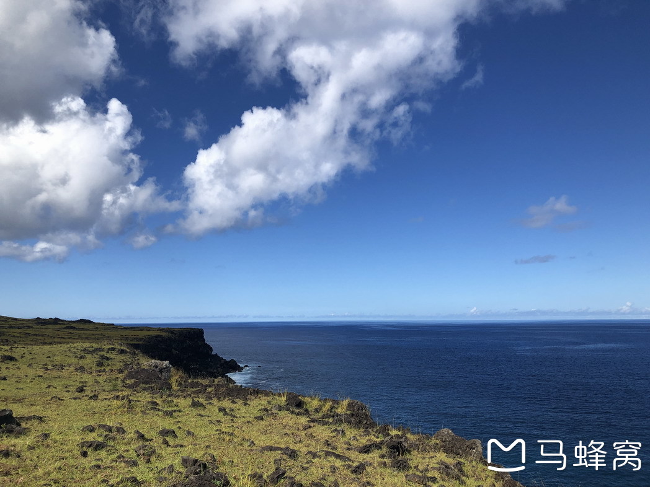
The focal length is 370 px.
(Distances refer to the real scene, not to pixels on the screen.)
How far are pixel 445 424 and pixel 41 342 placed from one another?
7506 centimetres

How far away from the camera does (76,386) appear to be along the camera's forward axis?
34094 mm

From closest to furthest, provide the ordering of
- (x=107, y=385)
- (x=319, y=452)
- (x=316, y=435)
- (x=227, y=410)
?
1. (x=319, y=452)
2. (x=316, y=435)
3. (x=227, y=410)
4. (x=107, y=385)

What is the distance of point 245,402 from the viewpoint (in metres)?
32.8

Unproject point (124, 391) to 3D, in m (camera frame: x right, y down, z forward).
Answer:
(-18.27, 13.47, 33.28)

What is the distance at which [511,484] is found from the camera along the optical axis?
20422 millimetres

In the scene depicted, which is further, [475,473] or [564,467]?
[564,467]

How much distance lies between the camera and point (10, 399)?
2750cm

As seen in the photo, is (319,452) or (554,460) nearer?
(319,452)

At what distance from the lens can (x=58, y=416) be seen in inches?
902

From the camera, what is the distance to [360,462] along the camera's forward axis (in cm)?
1942

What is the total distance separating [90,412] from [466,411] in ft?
168

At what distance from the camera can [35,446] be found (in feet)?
55.2

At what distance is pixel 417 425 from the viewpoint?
48156 millimetres

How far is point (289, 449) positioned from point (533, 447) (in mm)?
35717

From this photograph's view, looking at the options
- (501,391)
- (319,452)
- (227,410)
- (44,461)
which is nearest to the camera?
(44,461)

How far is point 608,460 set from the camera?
39.1m

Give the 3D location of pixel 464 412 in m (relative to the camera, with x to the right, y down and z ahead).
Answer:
(21.34, 25.91, 56.03)

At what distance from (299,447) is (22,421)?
1568 cm

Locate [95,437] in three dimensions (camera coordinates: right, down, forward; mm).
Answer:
(-12042, 10157, 19156)

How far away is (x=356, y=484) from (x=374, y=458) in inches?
193

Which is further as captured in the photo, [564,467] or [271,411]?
[564,467]

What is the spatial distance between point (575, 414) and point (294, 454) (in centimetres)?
5473
